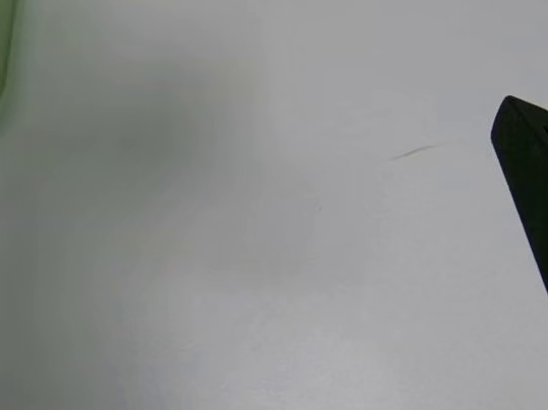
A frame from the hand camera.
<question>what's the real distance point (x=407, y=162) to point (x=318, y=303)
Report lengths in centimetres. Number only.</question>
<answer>8.2</answer>
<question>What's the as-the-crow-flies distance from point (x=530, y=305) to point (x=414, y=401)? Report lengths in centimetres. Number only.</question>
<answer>7.4</answer>
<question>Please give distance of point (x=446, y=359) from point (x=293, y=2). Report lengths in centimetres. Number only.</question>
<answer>19.1</answer>
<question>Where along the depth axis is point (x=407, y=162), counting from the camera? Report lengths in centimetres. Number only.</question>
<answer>33.8</answer>
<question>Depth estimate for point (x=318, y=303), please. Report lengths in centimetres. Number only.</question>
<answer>32.9</answer>
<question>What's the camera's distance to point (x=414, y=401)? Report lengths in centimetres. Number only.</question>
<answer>33.4</answer>
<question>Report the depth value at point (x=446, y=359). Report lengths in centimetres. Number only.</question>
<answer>33.8</answer>
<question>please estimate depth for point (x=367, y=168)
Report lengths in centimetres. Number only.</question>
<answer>33.5</answer>
